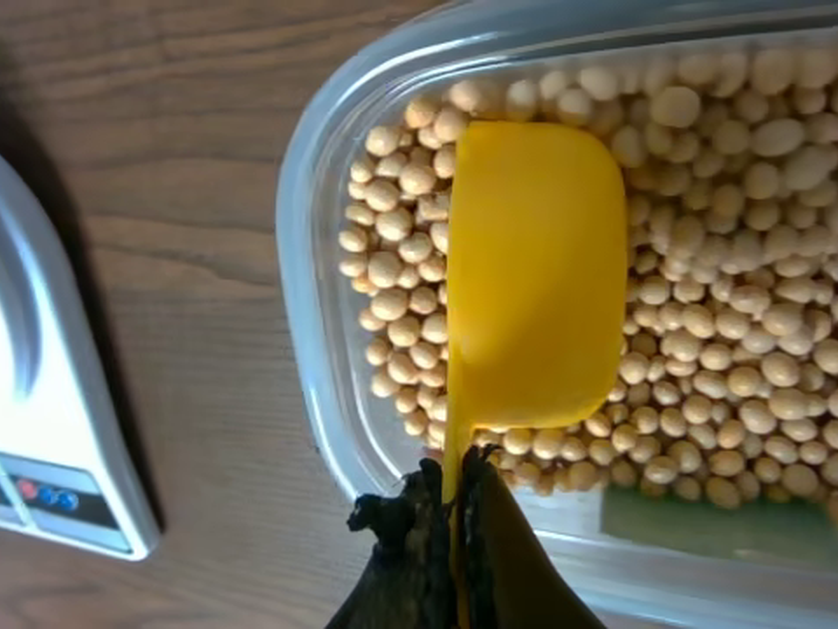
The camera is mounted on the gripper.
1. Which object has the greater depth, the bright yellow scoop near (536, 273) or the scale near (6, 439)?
the scale
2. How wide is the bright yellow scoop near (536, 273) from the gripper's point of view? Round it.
~0.03 meters
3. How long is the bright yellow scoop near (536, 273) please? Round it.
~0.06 meters
